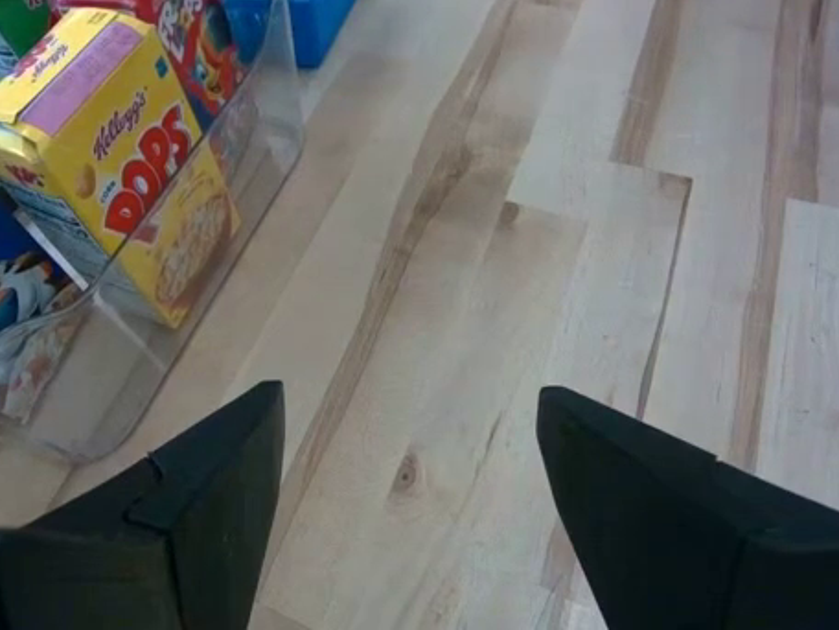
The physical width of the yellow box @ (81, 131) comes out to 8 cm.
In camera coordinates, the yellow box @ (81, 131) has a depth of 21 cm.
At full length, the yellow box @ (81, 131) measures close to 12 cm.
